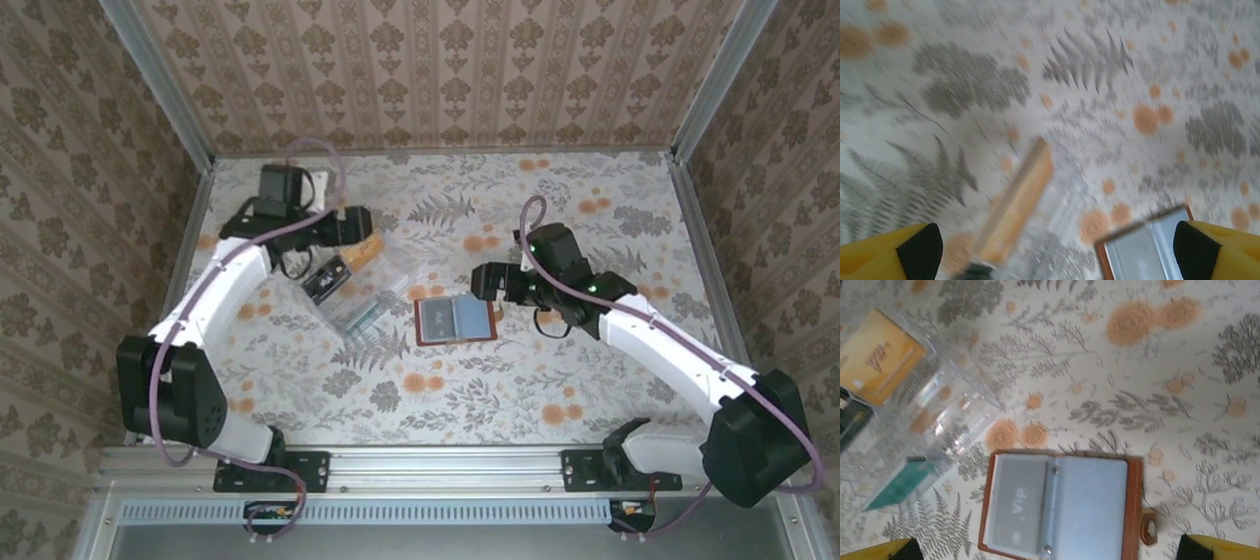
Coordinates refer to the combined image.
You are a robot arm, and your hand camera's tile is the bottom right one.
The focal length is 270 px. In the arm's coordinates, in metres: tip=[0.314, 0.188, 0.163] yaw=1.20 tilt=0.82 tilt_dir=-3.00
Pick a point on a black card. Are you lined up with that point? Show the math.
Black card: at (840, 422)
Spot straight below the gripper: (1131, 529)
Error right in the image ≈ -0.288 m
Error up in the image ≈ 0.115 m
Image right, in the arm's axes = (cos(yaw), sin(yaw)) = (cos(1.20), sin(1.20)) = (0.362, 0.932)
Image up, in the arm's axes = (-sin(yaw), cos(yaw)) = (-0.932, 0.362)
Move = error right * image right + error up * image up = -0.288 * (0.362, 0.932) + 0.115 * (-0.932, 0.362) = (-0.211, -0.227) m
Target = tip + move = (0.314, 0.188) + (-0.211, -0.227) = (0.103, -0.039) m
Distance to move = sqrt((-0.211)^2 + (-0.227)^2) = 0.310 m
Lined up (within 0.02 m)? 0.310 >= 0.02, so no
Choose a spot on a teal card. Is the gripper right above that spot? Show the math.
Teal card: at (903, 484)
Spot straight below the gripper: (1131, 529)
Error right in the image ≈ -0.250 m
Error up in the image ≈ 0.049 m
Image right, in the arm's axes = (cos(yaw), sin(yaw)) = (cos(1.20), sin(1.20)) = (0.362, 0.932)
Image up, in the arm's axes = (-sin(yaw), cos(yaw)) = (-0.932, 0.362)
Move = error right * image right + error up * image up = -0.250 * (0.362, 0.932) + 0.049 * (-0.932, 0.362) = (-0.136, -0.215) m
Target = tip + move = (0.314, 0.188) + (-0.136, -0.215) = (0.178, -0.027) m
Distance to move = sqrt((-0.136)^2 + (-0.215)^2) = 0.254 m
Lined up (within 0.02 m)? 0.254 >= 0.02, so no
